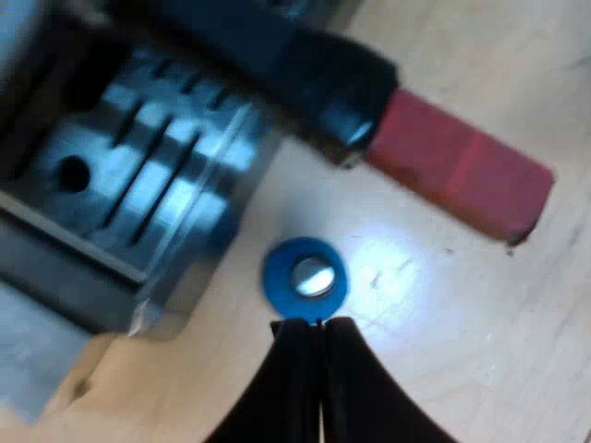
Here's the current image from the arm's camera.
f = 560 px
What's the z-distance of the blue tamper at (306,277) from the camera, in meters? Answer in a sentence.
The blue tamper at (306,277) lies at roughly 0.321m from the camera.

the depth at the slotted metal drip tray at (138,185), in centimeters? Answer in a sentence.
Measured from the camera, the slotted metal drip tray at (138,185) is 27.4cm away.

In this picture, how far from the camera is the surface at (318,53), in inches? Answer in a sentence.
The camera sees the surface at (318,53) at a depth of 5.4in.

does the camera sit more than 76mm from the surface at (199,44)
yes

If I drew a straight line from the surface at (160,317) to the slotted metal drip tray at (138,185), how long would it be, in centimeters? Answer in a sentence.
The Euclidean distance from the surface at (160,317) to the slotted metal drip tray at (138,185) measures 6.5cm.

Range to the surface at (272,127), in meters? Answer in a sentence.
In this image, the depth of the surface at (272,127) is roughly 0.287m.

